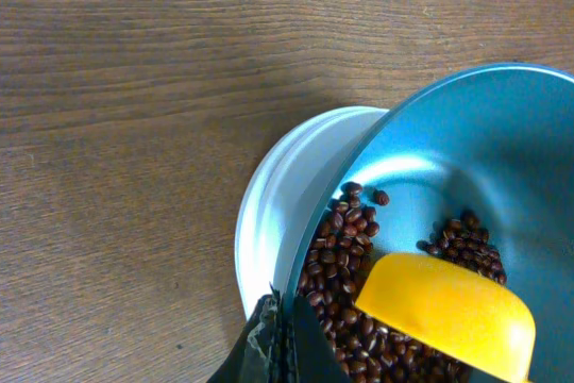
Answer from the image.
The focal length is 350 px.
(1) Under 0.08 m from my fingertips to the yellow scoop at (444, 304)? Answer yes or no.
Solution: yes
